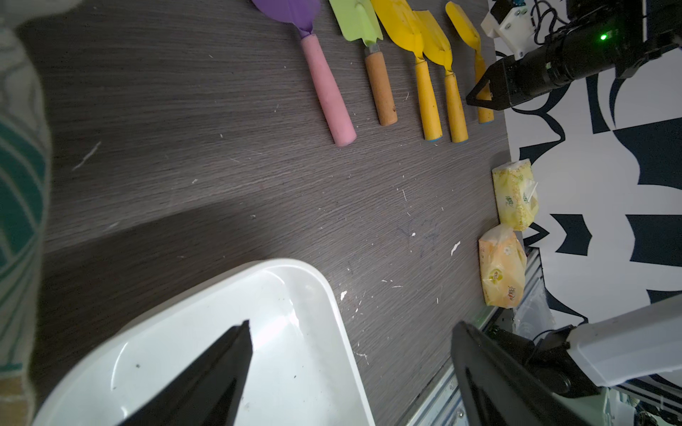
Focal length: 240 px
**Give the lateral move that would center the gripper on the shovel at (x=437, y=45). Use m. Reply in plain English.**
The side offset from the fingertips to the shovel at (x=437, y=45) works out to 0.14 metres to the right.

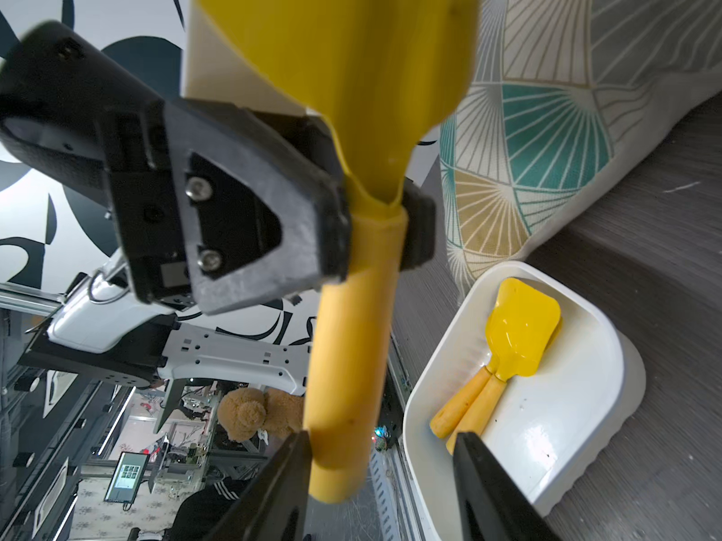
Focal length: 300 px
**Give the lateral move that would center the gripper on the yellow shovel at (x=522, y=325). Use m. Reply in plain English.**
The side offset from the fingertips to the yellow shovel at (x=522, y=325) works out to 0.13 metres to the right.

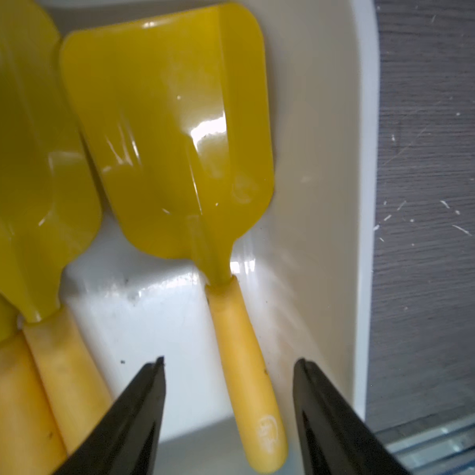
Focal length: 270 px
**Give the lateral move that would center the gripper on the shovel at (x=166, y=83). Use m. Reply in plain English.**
The side offset from the fingertips to the shovel at (x=166, y=83) works out to 0.02 metres to the left.

